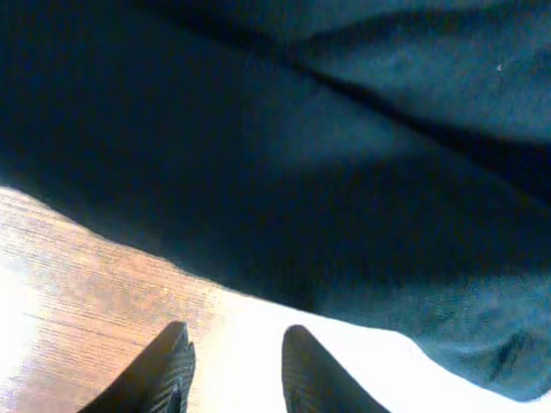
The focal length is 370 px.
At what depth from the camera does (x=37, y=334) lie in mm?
138

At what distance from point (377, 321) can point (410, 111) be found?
0.219 feet

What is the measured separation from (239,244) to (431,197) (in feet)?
0.19

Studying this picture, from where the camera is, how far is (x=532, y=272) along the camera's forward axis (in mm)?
116

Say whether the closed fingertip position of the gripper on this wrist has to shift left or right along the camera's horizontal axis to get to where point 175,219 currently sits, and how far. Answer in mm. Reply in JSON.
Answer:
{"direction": "left", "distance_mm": 21}

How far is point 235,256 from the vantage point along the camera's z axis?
4.67 inches

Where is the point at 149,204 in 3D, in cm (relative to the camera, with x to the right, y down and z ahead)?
(-3.9, -0.1, 11.1)

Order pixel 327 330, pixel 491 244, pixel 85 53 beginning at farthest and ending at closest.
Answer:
pixel 327 330
pixel 491 244
pixel 85 53

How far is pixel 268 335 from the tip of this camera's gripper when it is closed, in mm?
46

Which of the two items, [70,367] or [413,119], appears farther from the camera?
[70,367]

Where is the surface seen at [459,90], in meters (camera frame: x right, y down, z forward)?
(0.048, -0.031, 0.104)

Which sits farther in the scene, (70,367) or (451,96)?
(70,367)

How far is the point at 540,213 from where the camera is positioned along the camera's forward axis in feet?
0.38

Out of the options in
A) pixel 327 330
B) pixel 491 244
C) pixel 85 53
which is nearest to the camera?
pixel 85 53

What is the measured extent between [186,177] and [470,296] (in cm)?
9.2

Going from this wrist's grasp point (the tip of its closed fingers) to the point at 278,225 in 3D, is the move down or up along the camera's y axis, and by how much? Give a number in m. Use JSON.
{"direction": "up", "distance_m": 0.029}

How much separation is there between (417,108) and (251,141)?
0.05 m

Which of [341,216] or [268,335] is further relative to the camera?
[268,335]

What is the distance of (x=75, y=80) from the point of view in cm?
9.9

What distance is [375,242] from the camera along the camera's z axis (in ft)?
0.38

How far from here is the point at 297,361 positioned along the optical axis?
3.29 inches

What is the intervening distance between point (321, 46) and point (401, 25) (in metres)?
0.02

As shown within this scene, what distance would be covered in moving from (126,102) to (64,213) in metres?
0.04

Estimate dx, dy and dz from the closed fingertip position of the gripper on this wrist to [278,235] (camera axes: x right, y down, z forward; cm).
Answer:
(1.1, -2.5, 2.2)

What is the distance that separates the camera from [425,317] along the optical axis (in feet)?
0.40

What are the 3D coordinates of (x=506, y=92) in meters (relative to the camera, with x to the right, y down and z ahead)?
(0.061, -0.030, 0.104)

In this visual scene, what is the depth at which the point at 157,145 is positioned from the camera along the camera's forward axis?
4.20 inches
